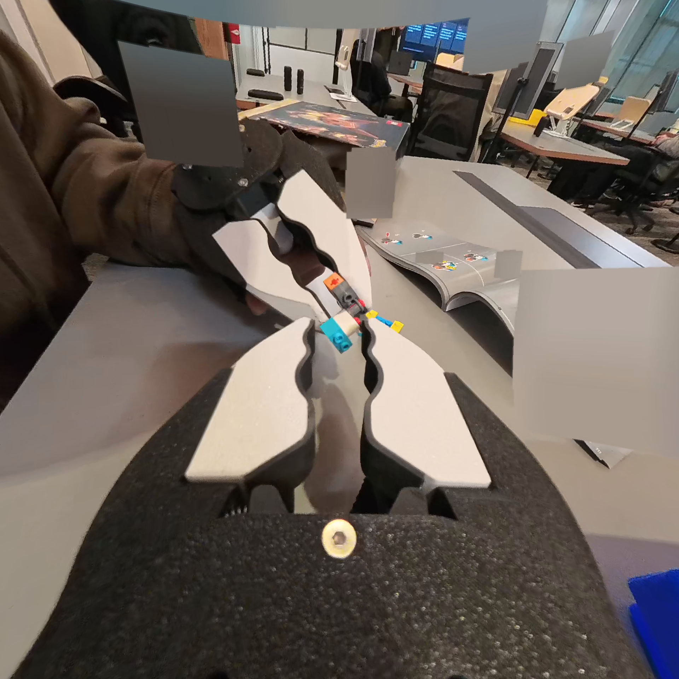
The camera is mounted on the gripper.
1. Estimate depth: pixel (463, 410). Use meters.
0.081 m
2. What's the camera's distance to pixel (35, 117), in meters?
0.230 m
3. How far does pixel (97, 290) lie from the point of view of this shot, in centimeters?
24.8 cm
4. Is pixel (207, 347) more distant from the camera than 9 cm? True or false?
true
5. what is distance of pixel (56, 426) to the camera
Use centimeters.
16.7 cm
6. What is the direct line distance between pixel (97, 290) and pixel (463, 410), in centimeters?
30.5 cm
